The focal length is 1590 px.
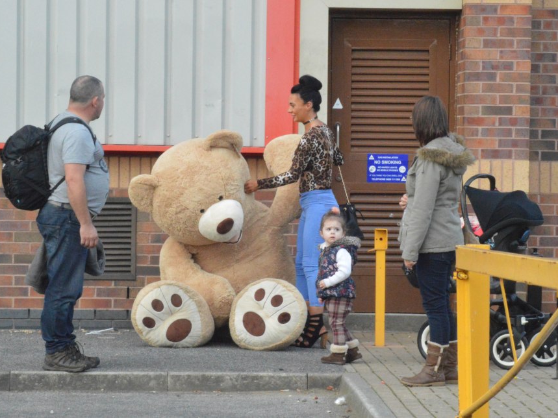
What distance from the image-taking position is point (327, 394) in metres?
10.9

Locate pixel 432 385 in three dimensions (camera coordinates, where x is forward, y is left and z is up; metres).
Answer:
(10.49, -1.01, -1.17)

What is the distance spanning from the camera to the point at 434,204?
34.3ft

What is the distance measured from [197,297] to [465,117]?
371 centimetres

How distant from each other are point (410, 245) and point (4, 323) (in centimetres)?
574

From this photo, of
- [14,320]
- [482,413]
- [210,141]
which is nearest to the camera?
[482,413]

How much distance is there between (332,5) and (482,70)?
1.51 metres

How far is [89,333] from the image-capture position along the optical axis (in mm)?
14371

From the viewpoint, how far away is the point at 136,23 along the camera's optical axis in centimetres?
1475

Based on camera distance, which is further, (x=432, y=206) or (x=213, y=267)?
(x=213, y=267)

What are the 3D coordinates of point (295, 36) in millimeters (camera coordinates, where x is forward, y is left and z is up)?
(14756, -151, 1599)

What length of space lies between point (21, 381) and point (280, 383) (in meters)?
1.77

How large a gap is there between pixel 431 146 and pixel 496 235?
152cm

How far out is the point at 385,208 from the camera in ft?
50.3

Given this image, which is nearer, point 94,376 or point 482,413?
point 482,413

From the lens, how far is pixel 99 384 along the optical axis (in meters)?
10.9

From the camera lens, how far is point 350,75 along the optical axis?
15245 mm

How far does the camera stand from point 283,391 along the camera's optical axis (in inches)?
433

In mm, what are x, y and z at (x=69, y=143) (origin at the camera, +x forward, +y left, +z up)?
(10561, 1393, 438)

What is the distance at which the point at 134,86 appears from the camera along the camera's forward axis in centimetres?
1478

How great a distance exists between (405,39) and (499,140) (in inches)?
54.9

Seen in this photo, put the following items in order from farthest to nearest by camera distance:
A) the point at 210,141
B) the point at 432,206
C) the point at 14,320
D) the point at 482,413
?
the point at 14,320, the point at 210,141, the point at 432,206, the point at 482,413
